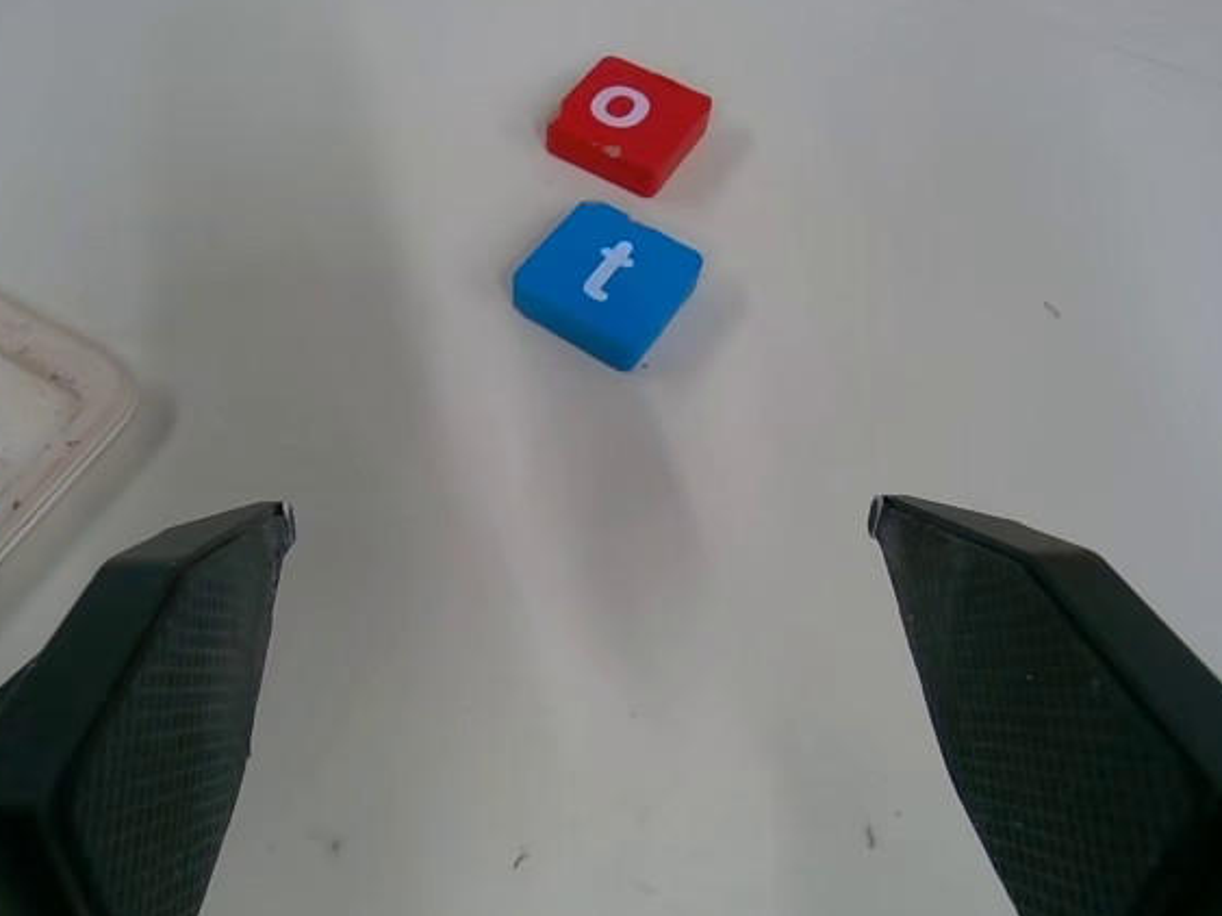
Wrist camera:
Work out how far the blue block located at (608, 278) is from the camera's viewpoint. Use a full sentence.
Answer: The blue block located at (608, 278) lies at roughly 18.7cm from the camera.
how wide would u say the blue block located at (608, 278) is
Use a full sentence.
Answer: The blue block located at (608, 278) is roughly 3.4cm across.
